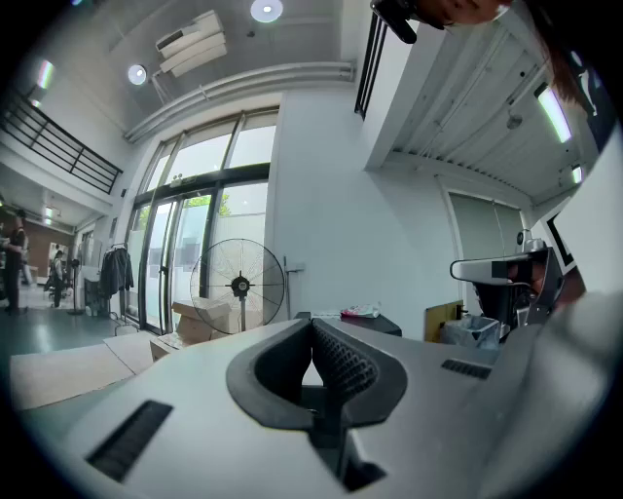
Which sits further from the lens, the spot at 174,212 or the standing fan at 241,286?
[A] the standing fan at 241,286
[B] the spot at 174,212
B
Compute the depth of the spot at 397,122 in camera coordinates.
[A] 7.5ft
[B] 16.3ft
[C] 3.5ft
C
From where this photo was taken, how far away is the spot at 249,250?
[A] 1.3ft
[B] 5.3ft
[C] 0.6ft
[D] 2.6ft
B
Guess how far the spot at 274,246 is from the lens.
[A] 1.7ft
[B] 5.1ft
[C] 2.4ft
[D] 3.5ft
B
